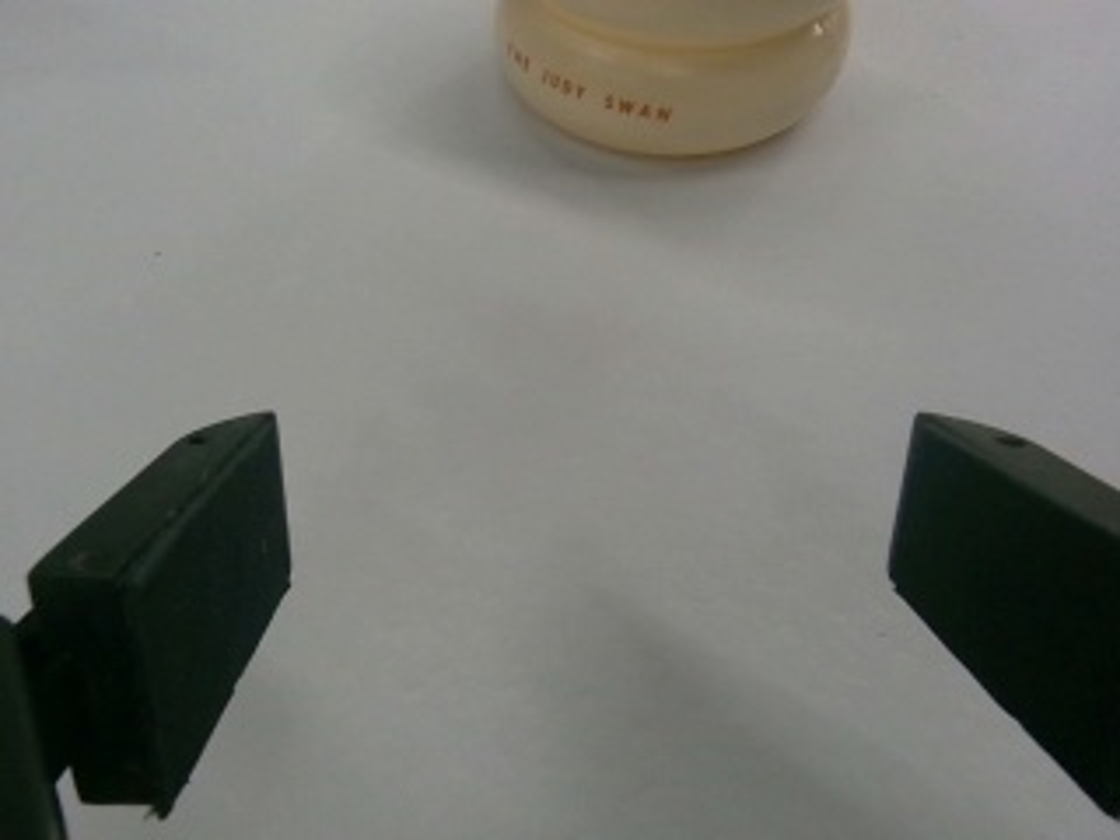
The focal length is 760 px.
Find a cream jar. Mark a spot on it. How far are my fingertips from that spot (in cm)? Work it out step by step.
Where the fingertips would meet: at (576, 463), depth ~ 11.2 cm
Cream jar: at (663, 78), depth ~ 19.1 cm
Ahead = object depth - fingertip depth = 19.1 - 11.2 = 7.9 cm
Right of the fingertips ~ 2.8 cm
Down from the fingertips ~ -9.2 cm
Straight-line distance = sqrt(ahead**2 + right**2 + down**2) = sqrt(7.9**2 + 2.8**2 + (-9.2)**2) = 12.4 cm
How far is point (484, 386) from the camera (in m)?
0.17
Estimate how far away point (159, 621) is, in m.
0.07
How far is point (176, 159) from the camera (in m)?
0.22
